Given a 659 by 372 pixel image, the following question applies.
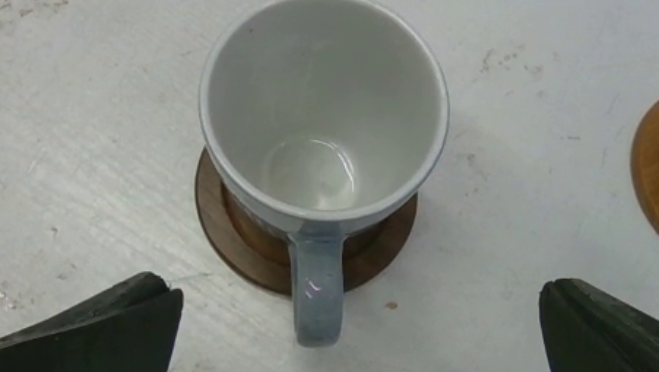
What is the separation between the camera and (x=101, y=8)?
0.925ft

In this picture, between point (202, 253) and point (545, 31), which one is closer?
point (202, 253)

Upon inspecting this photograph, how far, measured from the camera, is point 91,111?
0.267 meters

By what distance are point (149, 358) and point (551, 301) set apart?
91 mm

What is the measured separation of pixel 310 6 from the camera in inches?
7.47

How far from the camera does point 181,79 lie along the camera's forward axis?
27.5 centimetres

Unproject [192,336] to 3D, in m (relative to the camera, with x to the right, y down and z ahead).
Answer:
(-0.052, 0.058, 0.243)

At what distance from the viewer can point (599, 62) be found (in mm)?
298

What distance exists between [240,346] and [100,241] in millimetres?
68

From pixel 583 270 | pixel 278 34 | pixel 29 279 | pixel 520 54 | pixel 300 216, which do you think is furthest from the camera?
pixel 520 54

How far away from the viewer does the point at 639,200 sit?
27.8cm

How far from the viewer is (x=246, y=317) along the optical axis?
0.247m

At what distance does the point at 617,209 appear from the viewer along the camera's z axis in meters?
0.276

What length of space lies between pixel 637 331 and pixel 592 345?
0.016 metres

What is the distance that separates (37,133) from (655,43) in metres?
0.285

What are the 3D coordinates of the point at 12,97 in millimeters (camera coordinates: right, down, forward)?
(-128, -36, 266)

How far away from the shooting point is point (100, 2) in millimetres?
283

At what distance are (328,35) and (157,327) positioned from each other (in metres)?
0.105

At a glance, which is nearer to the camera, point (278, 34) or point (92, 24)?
point (278, 34)

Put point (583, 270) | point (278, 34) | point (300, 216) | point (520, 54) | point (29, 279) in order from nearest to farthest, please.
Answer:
point (300, 216), point (278, 34), point (29, 279), point (583, 270), point (520, 54)

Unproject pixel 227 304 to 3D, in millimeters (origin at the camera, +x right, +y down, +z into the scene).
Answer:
(-39, 46, 248)

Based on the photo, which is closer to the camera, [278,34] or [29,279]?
[278,34]

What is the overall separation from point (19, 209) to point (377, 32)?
15.7cm
